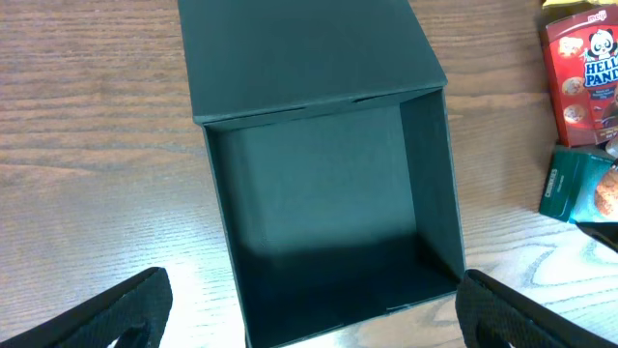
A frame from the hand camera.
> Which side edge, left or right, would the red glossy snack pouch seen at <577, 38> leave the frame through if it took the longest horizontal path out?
left
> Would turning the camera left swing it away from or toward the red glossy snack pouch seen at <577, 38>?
away from
